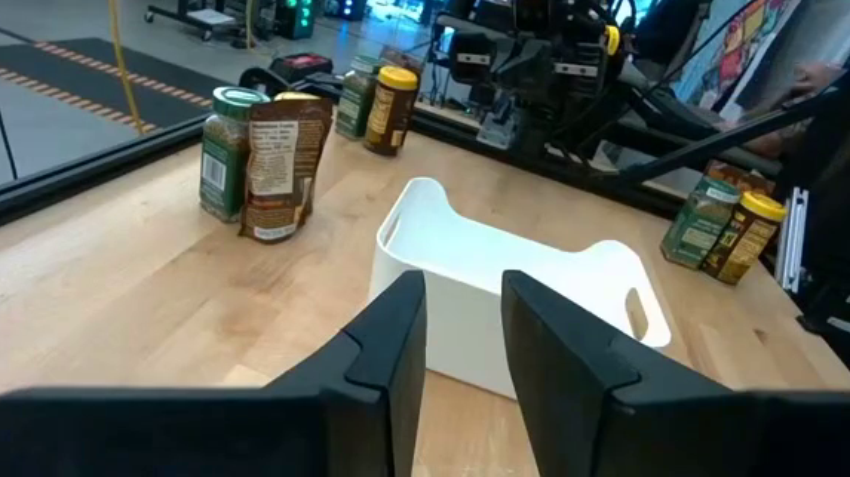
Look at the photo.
(1) Which of the green lid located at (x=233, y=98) or the yellow-lidded spice jar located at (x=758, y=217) would come nearer the other if slid leftward in the camera's view?
(a) the green lid
(b) the yellow-lidded spice jar
Solution: b
(2) A sideways reach starts at the yellow-lidded spice jar and ends at the green lid. Which image direction is that, right or left?
(a) right
(b) left
Solution: b
(3) Reading the image from its top edge downward, does the green lid come before the yellow-lidded spice jar?
(a) no
(b) yes
Solution: b
